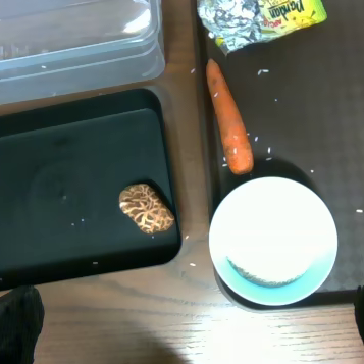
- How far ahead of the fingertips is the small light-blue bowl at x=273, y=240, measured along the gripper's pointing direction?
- around 0.214 m
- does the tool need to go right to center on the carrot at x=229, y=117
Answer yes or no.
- yes
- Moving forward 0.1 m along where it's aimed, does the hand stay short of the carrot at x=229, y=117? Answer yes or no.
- yes
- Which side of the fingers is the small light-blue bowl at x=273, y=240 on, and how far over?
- right: 0.078 m
